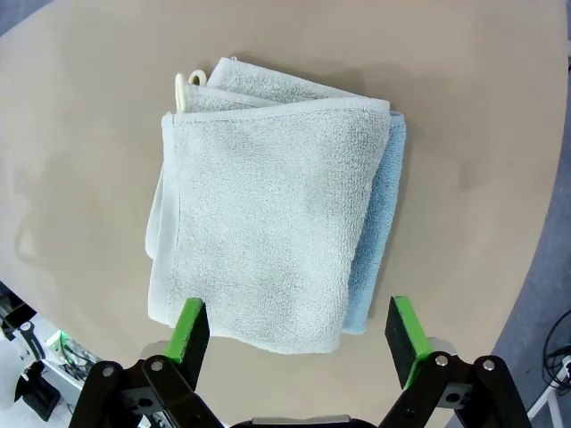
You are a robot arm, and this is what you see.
How far into the scene is point (134, 310), counting from the camera?
Answer:
approx. 39.1 cm
what is the distance from camera to point (121, 320) minus the distance to point (80, 79)
Answer:
approx. 11.2 cm
how much further back is point (521, 364) compared to point (542, 160)
Answer:
approx. 92.2 cm
Can you tell how far point (474, 343) is from the camera?
Answer:
approx. 24.6 cm
Length of the straight line joining point (542, 160) and point (121, 320)?
Answer:
approx. 52.2 cm
How far is point (237, 136) from me, looking through this camera?
Answer:
approx. 22.7 cm
How far is point (521, 364) to point (134, 310)?
Answer:
approx. 157.6 cm
